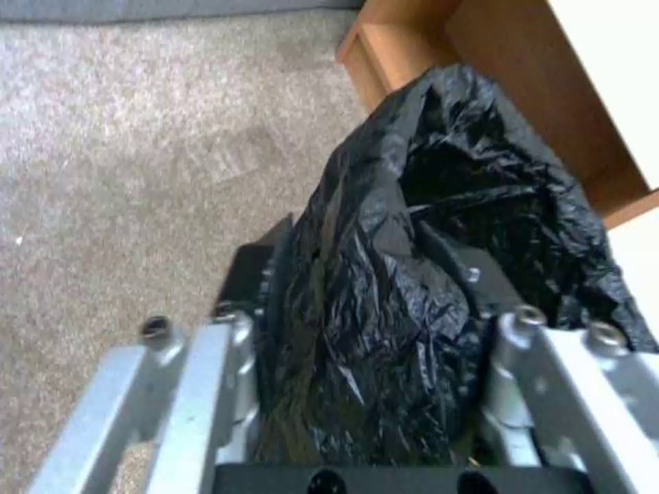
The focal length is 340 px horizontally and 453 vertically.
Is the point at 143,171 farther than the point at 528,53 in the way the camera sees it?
No

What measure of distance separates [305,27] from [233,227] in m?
0.328

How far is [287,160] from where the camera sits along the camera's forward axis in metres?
0.463

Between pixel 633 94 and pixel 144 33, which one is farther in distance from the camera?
pixel 144 33

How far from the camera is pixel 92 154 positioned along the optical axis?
33.0 cm

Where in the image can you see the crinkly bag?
[425, 227]

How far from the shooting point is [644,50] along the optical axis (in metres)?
0.337

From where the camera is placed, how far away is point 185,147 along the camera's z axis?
38.6 cm

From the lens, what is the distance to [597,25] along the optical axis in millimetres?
354

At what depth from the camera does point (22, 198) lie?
0.947 feet

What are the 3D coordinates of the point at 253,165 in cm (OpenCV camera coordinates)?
(-9.6, -7.6, 43.1)

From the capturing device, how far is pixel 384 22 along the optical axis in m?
0.577

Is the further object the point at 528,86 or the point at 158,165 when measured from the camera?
the point at 528,86

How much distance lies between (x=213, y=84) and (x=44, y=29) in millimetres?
169

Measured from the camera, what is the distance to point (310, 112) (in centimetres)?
51.7

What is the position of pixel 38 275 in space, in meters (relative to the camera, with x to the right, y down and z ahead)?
(-0.243, 0.020, 0.278)

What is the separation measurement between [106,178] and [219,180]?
0.113 metres

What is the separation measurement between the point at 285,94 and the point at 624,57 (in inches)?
15.81
